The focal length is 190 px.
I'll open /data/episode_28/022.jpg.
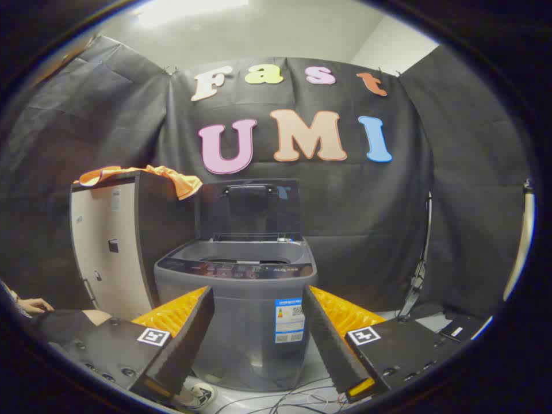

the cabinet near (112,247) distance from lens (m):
0.333
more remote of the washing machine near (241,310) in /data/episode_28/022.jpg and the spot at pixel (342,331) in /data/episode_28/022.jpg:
washing machine near (241,310) in /data/episode_28/022.jpg
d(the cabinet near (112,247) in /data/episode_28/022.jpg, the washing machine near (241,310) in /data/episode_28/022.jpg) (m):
0.371
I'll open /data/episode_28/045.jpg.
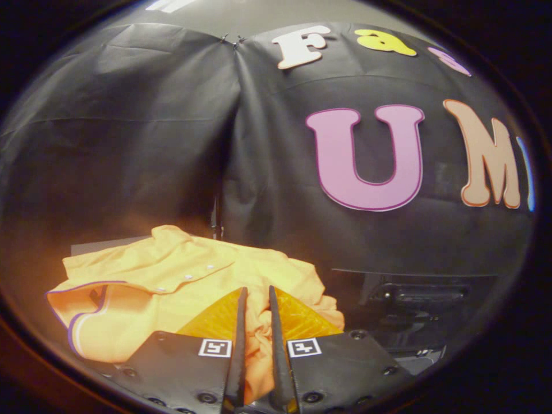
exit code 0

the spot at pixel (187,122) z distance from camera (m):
0.474
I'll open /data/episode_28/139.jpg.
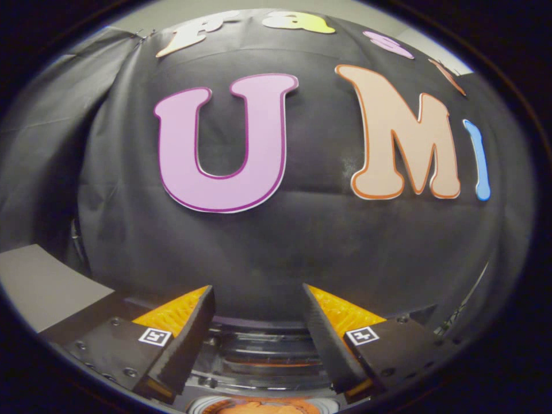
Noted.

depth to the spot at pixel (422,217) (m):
0.288
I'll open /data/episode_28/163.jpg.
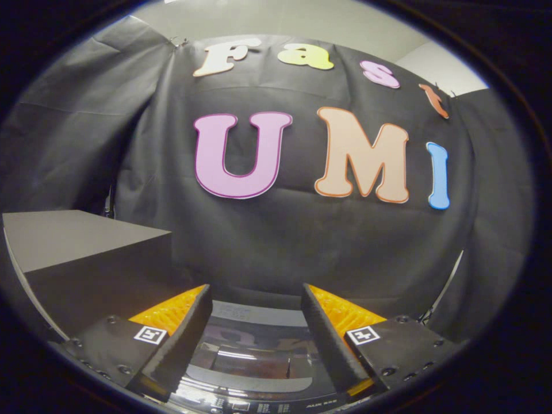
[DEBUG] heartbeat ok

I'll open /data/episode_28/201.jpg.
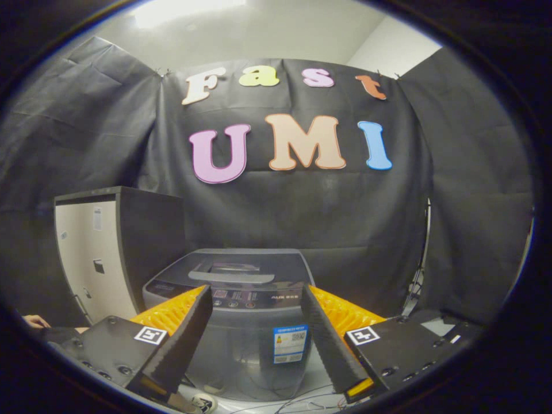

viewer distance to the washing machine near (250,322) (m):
0.276
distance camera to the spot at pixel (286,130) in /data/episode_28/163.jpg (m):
0.480
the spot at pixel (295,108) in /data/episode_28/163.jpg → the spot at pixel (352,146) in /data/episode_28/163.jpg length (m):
0.205
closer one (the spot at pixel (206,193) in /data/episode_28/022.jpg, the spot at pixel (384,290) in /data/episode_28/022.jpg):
spot at pixel (206,193) in /data/episode_28/022.jpg
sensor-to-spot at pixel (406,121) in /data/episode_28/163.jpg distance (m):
0.476
